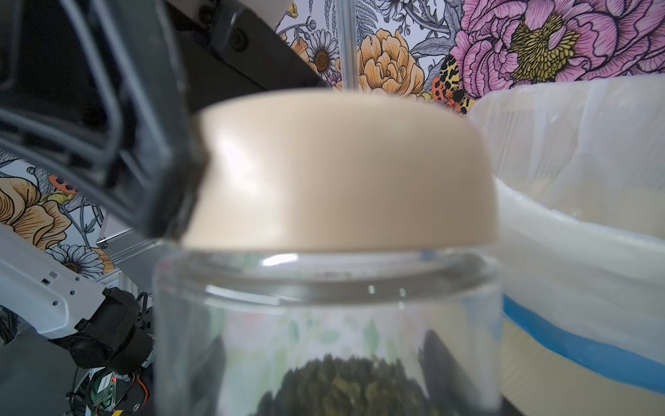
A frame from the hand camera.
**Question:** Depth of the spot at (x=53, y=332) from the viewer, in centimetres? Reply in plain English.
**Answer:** The z-distance from the camera to the spot at (x=53, y=332) is 27.7 centimetres.

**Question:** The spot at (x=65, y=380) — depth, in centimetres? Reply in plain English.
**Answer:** The spot at (x=65, y=380) is at a depth of 29.1 centimetres.

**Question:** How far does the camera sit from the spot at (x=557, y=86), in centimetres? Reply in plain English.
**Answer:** From the viewpoint of this photo, the spot at (x=557, y=86) is 25.2 centimetres away.

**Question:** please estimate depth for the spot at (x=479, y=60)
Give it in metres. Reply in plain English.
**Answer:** Relative to the camera, the spot at (x=479, y=60) sits at a depth of 0.466 metres.

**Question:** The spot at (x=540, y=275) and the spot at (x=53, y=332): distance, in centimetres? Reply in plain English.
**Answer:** Straight-line distance, the spot at (x=540, y=275) to the spot at (x=53, y=332): 48.2 centimetres.

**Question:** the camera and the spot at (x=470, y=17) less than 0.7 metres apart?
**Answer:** Yep

